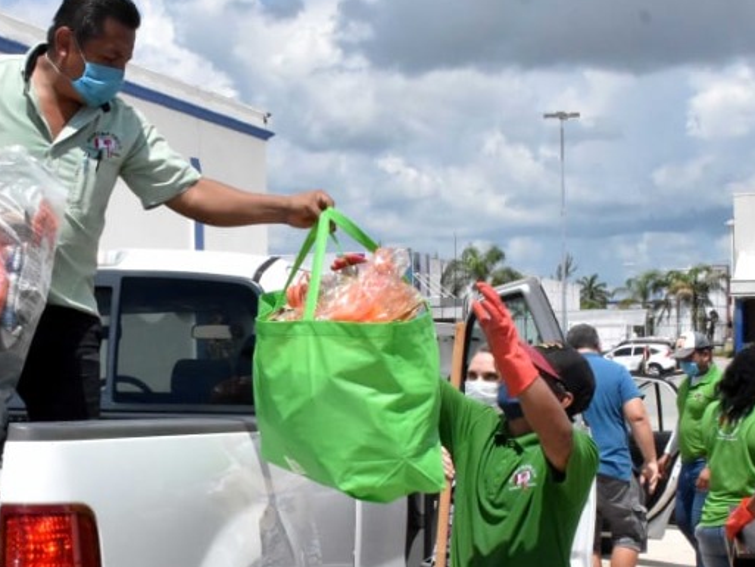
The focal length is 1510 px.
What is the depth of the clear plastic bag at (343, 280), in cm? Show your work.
Edge pixels: (282, 306), (426, 306)
Real size ~ 35.3 cm
Size in pixels = 426 - 282 = 144 px
Distance from the camera = focal length * real size / size in pixels = 1510 * 35.3 / 144 = 370.2 cm
